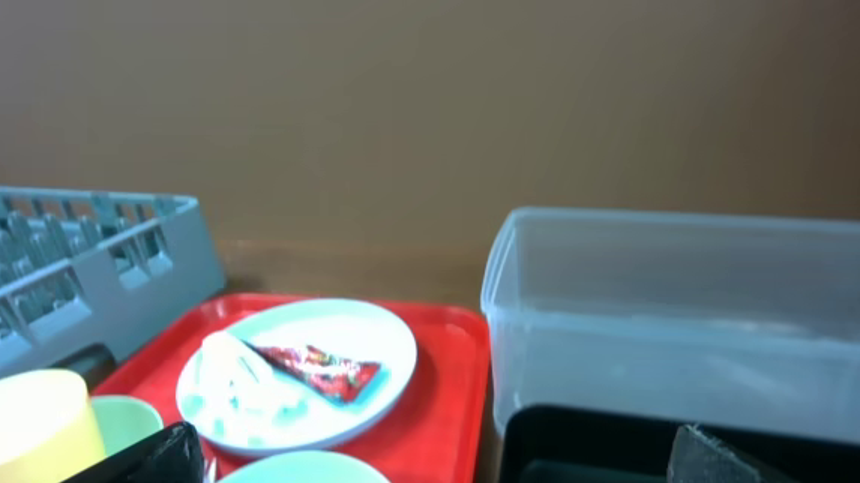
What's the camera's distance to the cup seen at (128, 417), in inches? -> about 12.1 in
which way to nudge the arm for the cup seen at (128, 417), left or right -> left
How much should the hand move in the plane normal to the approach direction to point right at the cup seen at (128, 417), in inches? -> left 7.7 in, down 5.6 in
